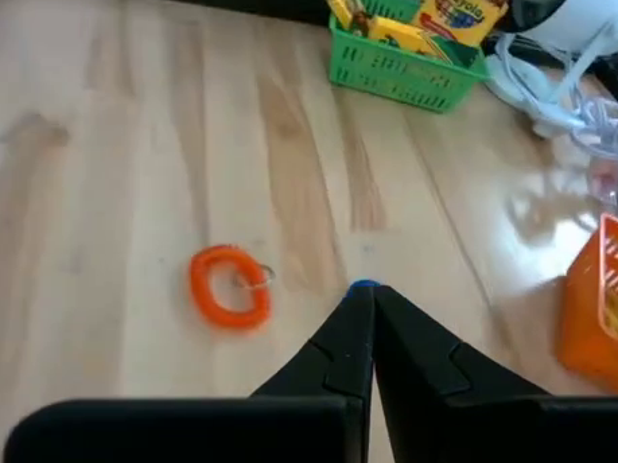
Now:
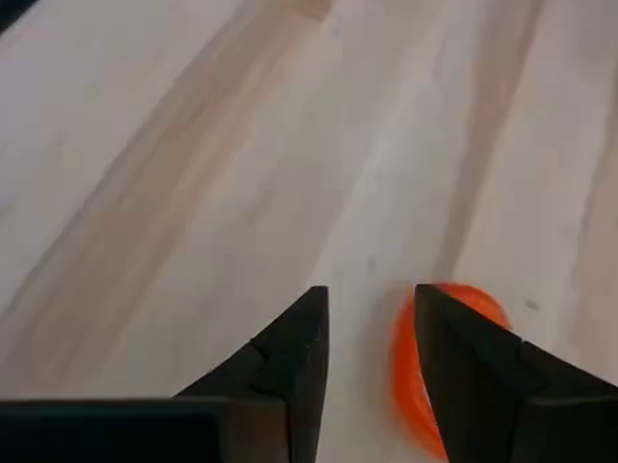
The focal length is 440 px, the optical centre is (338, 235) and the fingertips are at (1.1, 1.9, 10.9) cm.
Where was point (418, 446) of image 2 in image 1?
[226, 333]
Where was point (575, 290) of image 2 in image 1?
[280, 223]
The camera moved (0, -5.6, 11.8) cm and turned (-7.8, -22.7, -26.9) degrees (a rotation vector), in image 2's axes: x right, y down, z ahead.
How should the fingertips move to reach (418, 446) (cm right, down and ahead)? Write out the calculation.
Same point in image 1: (226, 333)
Lens distortion: small
Without the rotation = (226, 333) rotated by (7.8, 22.7, 26.9) degrees = (380, 252)
Parallax in y = 252 - 446 = -194 px
Pixels from centre = 252 - 235 = 17 px
Depth = (focal length × move down - pixels from centre × move ahead) / parallax = (440 × (-5.6) - 17 × 11.8) / (-194) = (-2464 - 200.6) / (-194) = -2664.6 / (-194) = 13.7 cm
Right of the camera = (x - centre x) × depth / focal length = (418 - 338) × 13.7 / 440 = 2.5 cm
Down from the camera = (y - centre y) × depth / focal length = (446 - 235) × 13.7 / 440 = 6.6 cm
Offset = (right, down, depth) - fingertips = (2.5, 6.6, 13.7) - (1.1, 1.9, 10.9) = (1.4, 4.7, 2.8) cm
Between the fingers? no
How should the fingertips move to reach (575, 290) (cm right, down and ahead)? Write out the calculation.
Same point in image 1: (280, 223)
Lens distortion: small
Without the rotation = (280, 223) rotated by (7.8, 22.7, 26.9) degrees = (479, 178)
Parallax in y = 178 - 290 = -112 px
Pixels from centre = 178 - 235 = -57 px
Depth = (focal length × move down - pixels from centre × move ahead) / parallax = (440 × (-5.6) - (-57) × 11.8) / (-112) = (-2464 - (-672.6)) / (-112) = -1791.4 / (-112) = 16.0 cm
Right of the camera = (x - centre x) × depth / focal length = (575 - 338) × 16.0 / 440 = 8.6 cm
Down from the camera = (y - centre y) × depth / focal length = (290 - 235) × 16.0 / 440 = 2.0 cm
Offset = (right, down, depth) - fingertips = (8.6, 2.0, 16.0) - (1.1, 1.9, 10.9) = (7.5, 0.1, 5.1) cm
Between the fingers? no
